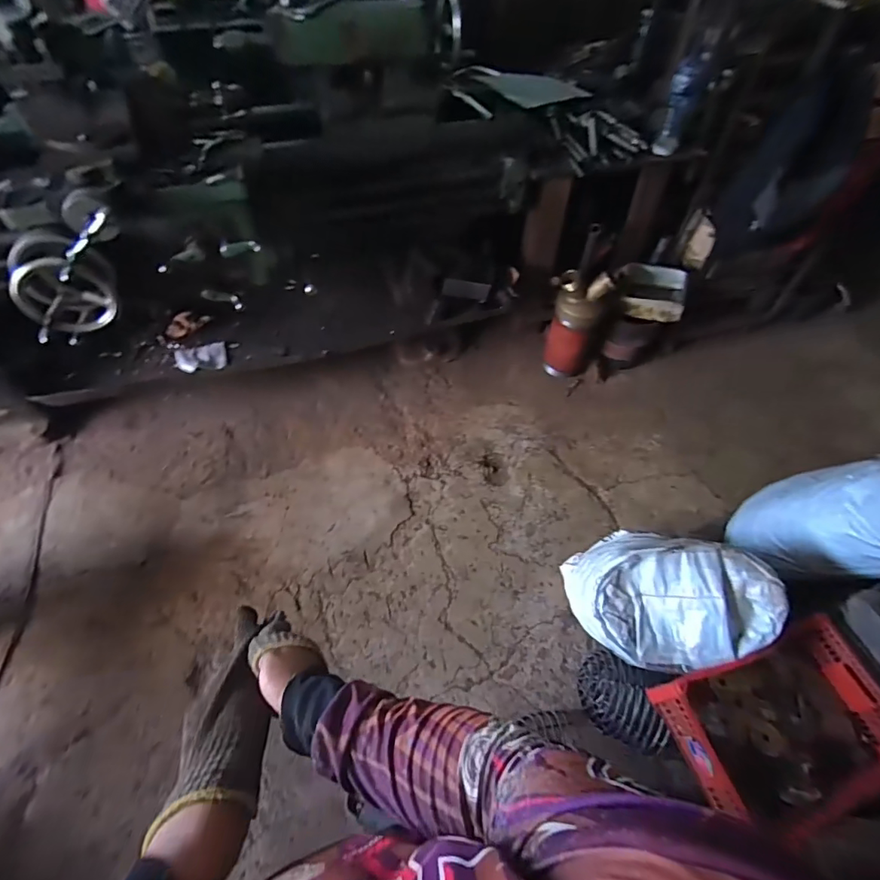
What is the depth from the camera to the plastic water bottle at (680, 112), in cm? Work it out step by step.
Edge pixels: (696, 55), (662, 156)
Real size across the view ≈ 32.5 cm
Apparent size = √((696 − 662)² + (156 − 55)²) = 107 px
Focal length ≈ 480 px
Distance = focal length × real size / apparent size = 480 × 32.5 / 107 = 145.8 cm
